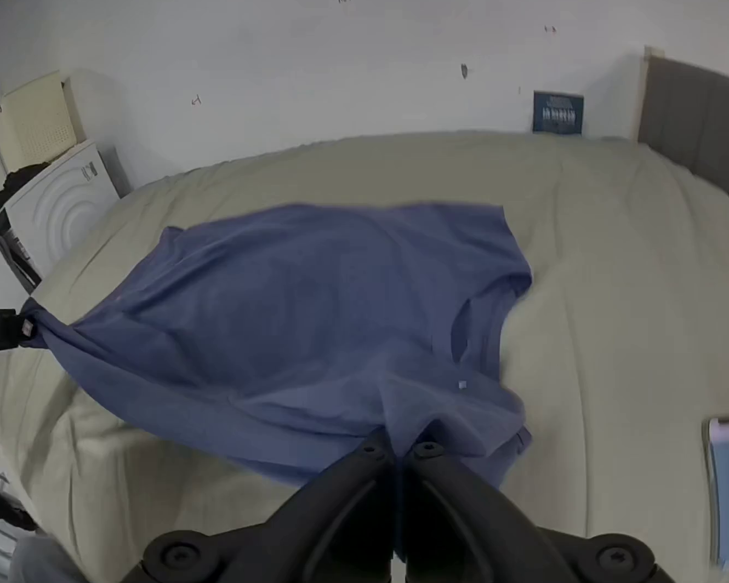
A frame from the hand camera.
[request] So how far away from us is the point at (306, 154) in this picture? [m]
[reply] approximately 0.849 m
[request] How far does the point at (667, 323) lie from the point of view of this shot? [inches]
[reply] approximately 8.8 in
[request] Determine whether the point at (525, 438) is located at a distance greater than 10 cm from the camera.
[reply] yes
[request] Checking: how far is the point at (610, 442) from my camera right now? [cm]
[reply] approximately 17.4 cm
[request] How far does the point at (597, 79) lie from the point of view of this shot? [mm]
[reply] approximately 646 mm
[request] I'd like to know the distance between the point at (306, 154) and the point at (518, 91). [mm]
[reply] approximately 688 mm
